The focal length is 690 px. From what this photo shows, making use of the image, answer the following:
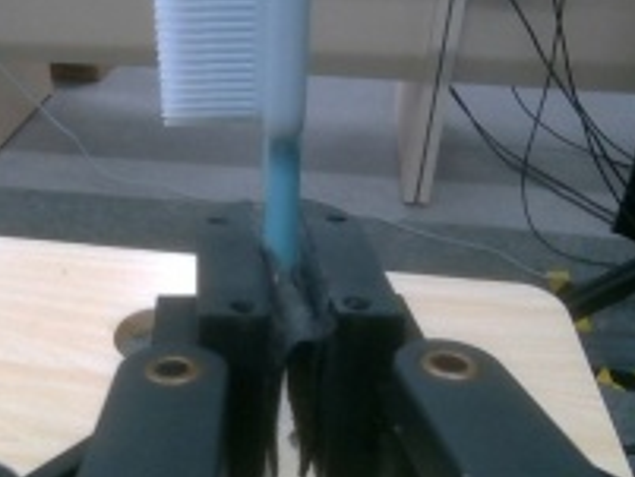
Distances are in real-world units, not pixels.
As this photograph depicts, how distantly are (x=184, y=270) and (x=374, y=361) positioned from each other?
39.6 centimetres

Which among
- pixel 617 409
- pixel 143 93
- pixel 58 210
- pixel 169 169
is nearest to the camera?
pixel 617 409

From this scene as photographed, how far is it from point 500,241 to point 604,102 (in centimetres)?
48.3

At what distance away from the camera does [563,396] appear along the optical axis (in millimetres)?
404

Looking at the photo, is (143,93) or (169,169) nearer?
(169,169)

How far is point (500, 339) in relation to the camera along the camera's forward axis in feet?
1.431

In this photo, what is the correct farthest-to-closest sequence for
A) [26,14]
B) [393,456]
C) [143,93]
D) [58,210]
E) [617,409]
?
1. [143,93]
2. [58,210]
3. [26,14]
4. [617,409]
5. [393,456]

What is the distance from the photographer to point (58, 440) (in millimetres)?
339

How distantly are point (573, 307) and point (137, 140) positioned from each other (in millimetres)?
1192

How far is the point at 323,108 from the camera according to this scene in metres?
2.193

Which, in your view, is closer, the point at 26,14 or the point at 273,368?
the point at 273,368

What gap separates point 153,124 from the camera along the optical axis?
1.984 metres

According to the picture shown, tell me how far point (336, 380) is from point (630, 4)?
5.209ft

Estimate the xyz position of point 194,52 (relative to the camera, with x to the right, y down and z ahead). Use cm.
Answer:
(-1.5, -2.3, 8.2)

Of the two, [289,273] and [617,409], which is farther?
[617,409]

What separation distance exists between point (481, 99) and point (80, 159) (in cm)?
120.1

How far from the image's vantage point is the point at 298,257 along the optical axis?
9.3 centimetres

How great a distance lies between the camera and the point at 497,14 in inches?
57.99

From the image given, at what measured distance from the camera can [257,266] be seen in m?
0.087

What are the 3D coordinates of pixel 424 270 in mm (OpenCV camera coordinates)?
(228, 68, 1568)

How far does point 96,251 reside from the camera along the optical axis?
1.544 ft

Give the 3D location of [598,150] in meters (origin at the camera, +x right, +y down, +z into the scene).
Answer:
(0.666, -0.216, 1.771)

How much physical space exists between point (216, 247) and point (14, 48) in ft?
5.467
